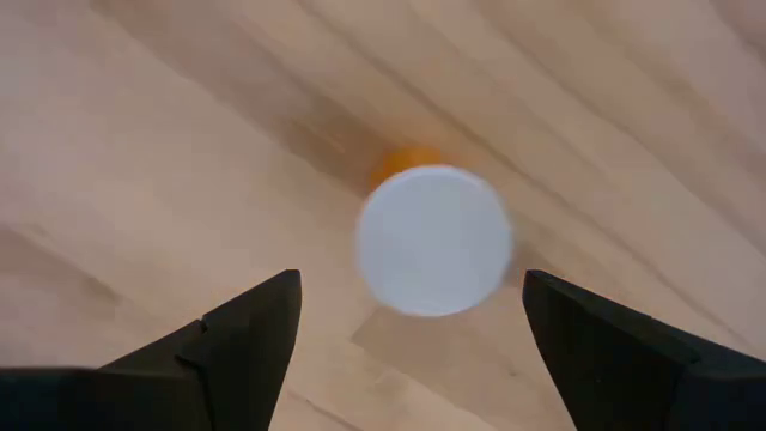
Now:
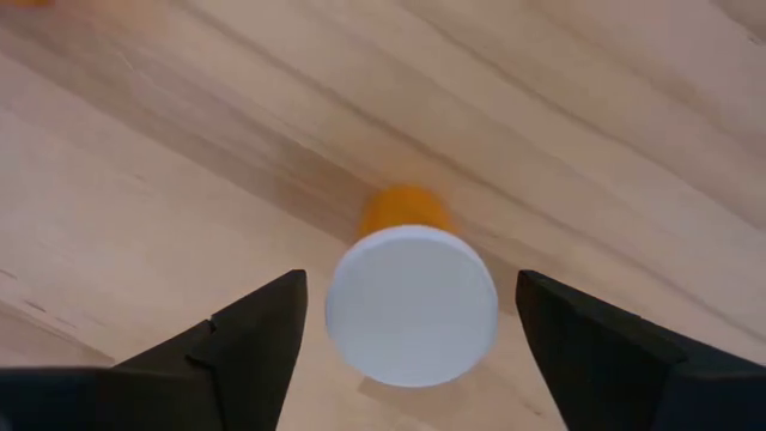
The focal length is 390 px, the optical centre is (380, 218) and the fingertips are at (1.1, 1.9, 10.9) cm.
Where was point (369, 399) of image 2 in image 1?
[358, 349]
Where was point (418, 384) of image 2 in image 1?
[430, 314]
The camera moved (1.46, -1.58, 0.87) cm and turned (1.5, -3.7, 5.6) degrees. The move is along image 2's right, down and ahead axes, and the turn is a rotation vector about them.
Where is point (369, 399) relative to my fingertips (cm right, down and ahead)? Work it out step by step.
Same point in image 1: (358, 349)
Lens distortion: small
Corrected for the turn = (358, 349) rotated by (-1.5, 3.7, -5.6) degrees = (397, 361)
Disparity in y = 361 - 399 = -38 px
Pixels from centre = 361 - 218 = 143 px
Depth = (focal length * move down - pixels from centre * move ahead) / disparity = (390 * (-1.58) - 143 * 0.87) / (-38) = (-616.2 - 124.41) / (-38) = -740.61 / (-38) = 19.5 cm
Right of the camera = (x - centre x) * depth / focal length = (369 - 380) * 19.5 / 390 = -0.6 cm
Down from the camera = (y - centre y) * depth / focal length = (399 - 218) * 19.5 / 390 = 9.1 cm
Offset = (right, down, depth) - fingertips = (-0.6, 9.1, 19.5) - (1.1, 1.9, 10.9) = (-1.7, 7.2, 8.6) cm
Between the fingers? no
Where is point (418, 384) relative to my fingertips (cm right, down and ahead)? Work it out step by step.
Same point in image 1: (430, 314)
Lens distortion: small
Corrected for the turn = (430, 314) rotated by (-1.5, 3.7, -5.6) degrees = (466, 319)
Disparity in y = 319 - 384 = -65 px
Pixels from centre = 319 - 218 = 101 px
Depth = (focal length * move down - pixels from centre * move ahead) / disparity = (390 * (-1.58) - 101 * 0.87) / (-65) = (-616.2 - 87.87) / (-65) = -704.07 / (-65) = 10.8 cm
Right of the camera = (x - centre x) * depth / focal length = (418 - 380) * 10.8 / 390 = 1.1 cm
Down from the camera = (y - centre y) * depth / focal length = (384 - 218) * 10.8 / 390 = 4.6 cm
Offset = (right, down, depth) - fingertips = (1.1, 4.6, 10.8) - (1.1, 1.9, 10.9) = (0.0, 2.7, -0.1) cm
Between the fingers? no
